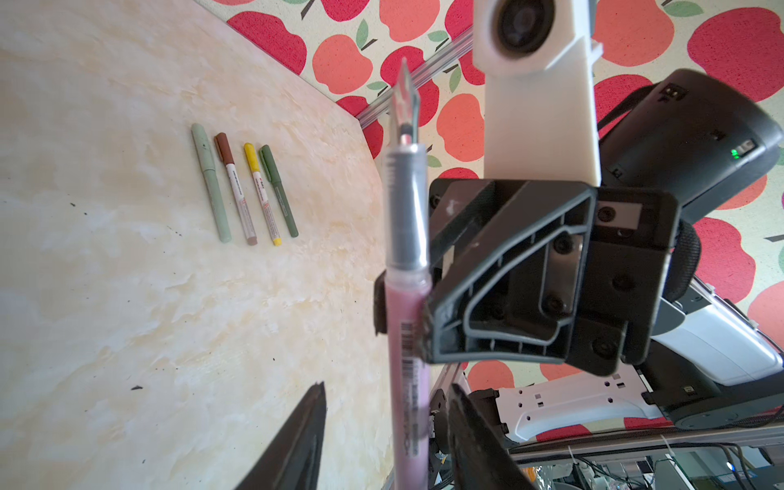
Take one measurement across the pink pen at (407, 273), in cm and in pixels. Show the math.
Real size: about 1.1 cm
Endpoints: (386, 275), (429, 273)
Apparent size = sqrt((429 - 386)^2 + (275 - 273)^2) = 43 px
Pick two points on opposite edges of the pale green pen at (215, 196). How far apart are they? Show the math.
Real size: about 13.8 cm
Endpoints: (197, 123), (227, 242)
Apparent size = sqrt((227 - 197)^2 + (242 - 123)^2) = 123 px
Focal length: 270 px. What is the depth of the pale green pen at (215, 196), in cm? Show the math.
Distance = focal length * real size / apparent size = 270 * 13.8 / 123 = 30.3 cm
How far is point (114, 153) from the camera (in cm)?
24.5
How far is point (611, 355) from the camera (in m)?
0.103
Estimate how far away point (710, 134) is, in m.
0.129
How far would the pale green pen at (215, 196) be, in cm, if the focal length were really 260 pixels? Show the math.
Distance = focal length * real size / apparent size = 260 * 13.8 / 123 = 29.2 cm
